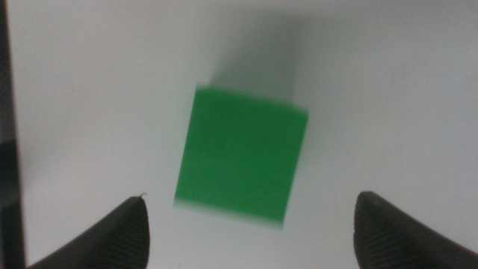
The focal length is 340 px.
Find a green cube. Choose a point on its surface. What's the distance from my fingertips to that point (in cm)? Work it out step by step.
Where the fingertips would meet: at (253, 217), depth ≈ 11.9 cm
Green cube: at (246, 131), depth ≈ 14.5 cm
Ahead = object depth − fingertip depth = 14.5 − 11.9 = 2.6 cm
Right of the fingertips ≈ -0.2 cm
Down from the fingertips ≈ -3.1 cm
Total distance = √(ahead² + right² + down²) = √(2.6² + (-0.2)² + (-3.1)²) = 4.1 cm
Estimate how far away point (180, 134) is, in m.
0.192
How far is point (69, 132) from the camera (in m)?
0.191
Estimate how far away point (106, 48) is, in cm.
18.4
